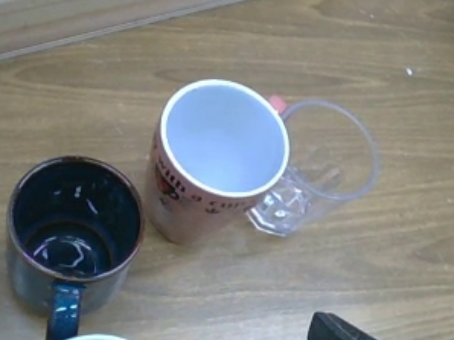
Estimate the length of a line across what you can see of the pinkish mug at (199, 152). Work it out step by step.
Physical size ≈ 6.3 cm
Endpoints: (161, 114), (252, 205)
Size in pixels = sqrt((252 - 161)^2 + (205 - 114)^2) = 129 px
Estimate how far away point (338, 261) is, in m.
0.394
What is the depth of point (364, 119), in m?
0.445
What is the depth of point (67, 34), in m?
0.395
